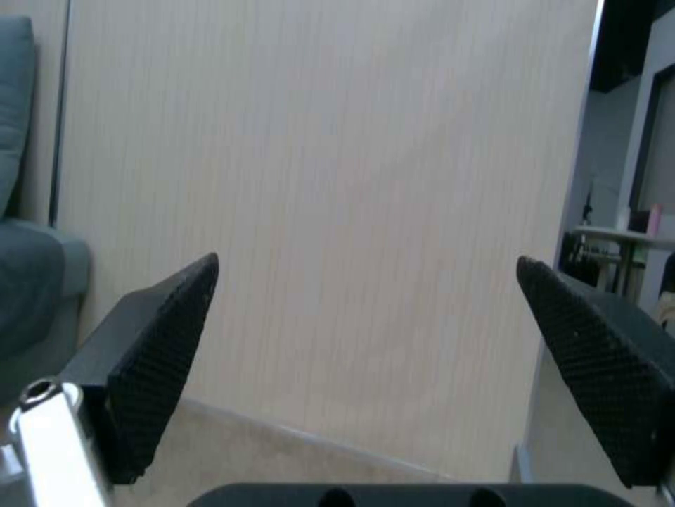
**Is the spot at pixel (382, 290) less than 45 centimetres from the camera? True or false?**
false

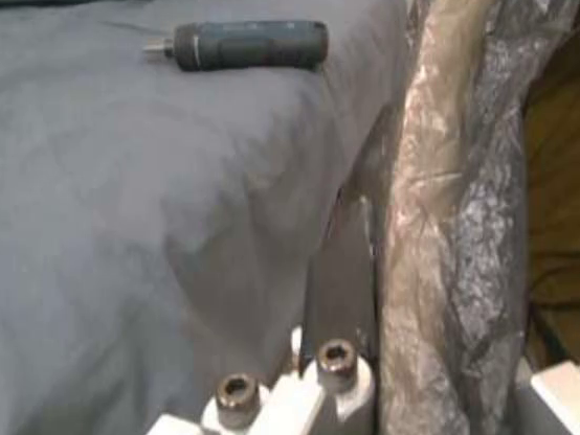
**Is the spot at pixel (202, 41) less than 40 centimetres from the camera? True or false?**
false

